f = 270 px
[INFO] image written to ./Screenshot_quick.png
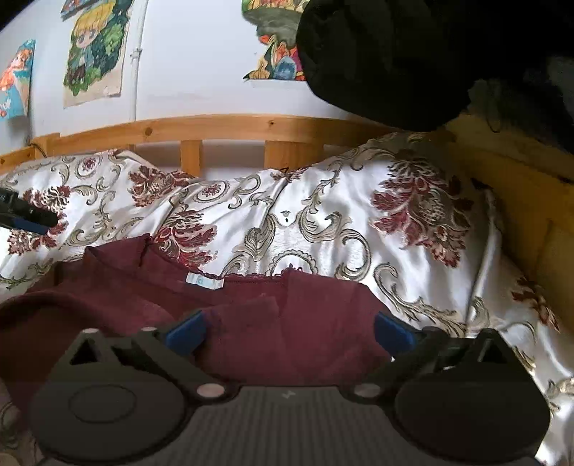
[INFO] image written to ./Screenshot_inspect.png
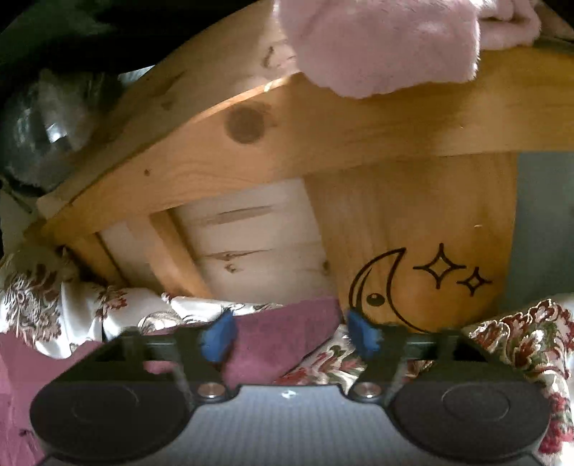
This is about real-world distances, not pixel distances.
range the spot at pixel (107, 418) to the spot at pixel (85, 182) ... 25.4 centimetres
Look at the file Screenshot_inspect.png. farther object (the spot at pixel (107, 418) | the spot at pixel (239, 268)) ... The spot at pixel (239, 268)
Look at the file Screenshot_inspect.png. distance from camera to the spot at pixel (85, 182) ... 20.1 centimetres
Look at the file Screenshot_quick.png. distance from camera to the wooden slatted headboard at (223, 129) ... 51.7 centimetres
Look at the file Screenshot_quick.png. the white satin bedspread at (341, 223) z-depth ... 32.3 centimetres
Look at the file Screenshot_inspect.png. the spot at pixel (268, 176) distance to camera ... 14.5 centimetres
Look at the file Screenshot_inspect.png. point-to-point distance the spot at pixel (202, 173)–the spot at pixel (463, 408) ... 17.1 centimetres
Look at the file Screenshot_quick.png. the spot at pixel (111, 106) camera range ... 55.3 centimetres
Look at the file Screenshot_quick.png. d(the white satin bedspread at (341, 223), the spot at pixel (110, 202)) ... 45.5 centimetres
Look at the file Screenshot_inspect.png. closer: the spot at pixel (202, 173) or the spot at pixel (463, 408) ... The spot at pixel (463, 408)
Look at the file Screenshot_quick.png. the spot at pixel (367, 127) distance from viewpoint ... 49.7 centimetres
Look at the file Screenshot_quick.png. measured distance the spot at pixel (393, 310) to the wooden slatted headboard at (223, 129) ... 46.9 centimetres
